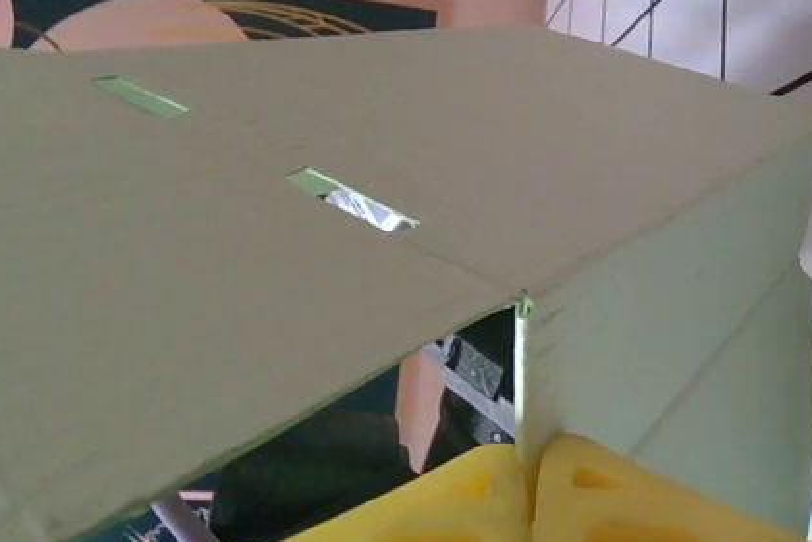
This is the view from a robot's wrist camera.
I need to line up with the paper box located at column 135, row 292. How far sideways? Roughly is fine. left 4cm
My hand camera: how far up or down to the paper box from my aim? Roughly is fine. up 3cm
